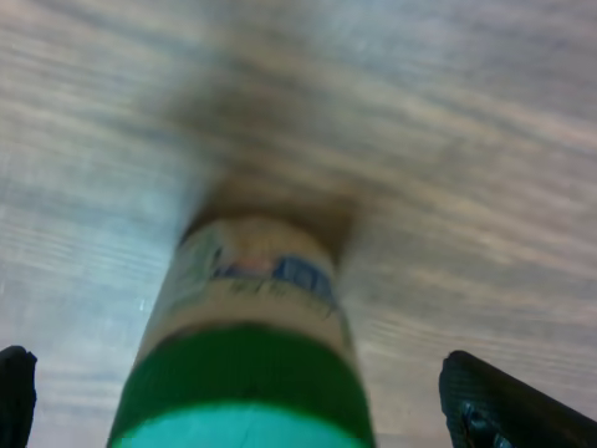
Prompt: how far is the green-lidded jar away from the gripper tips
Response: About 0.4 in.

